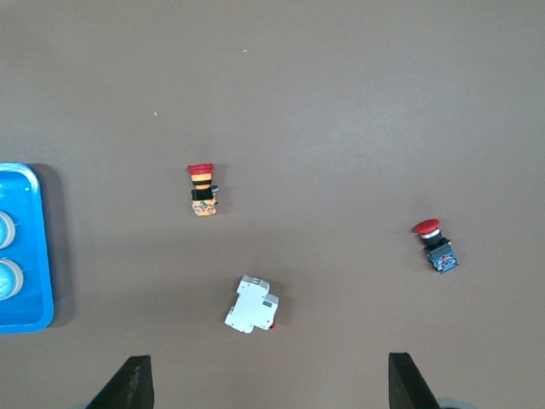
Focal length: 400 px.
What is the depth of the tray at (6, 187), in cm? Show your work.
True size ≈ 26.3 cm
Opposite edges: (7, 163), (7, 332)
Size in the image = 332 - 163 = 169 px
Distance from the camera = focal length · true size / size in the image = 400 · 26.3 / 169 = 62.2 cm
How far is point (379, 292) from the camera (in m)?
0.645
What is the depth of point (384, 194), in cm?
62.8
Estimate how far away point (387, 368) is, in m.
0.659
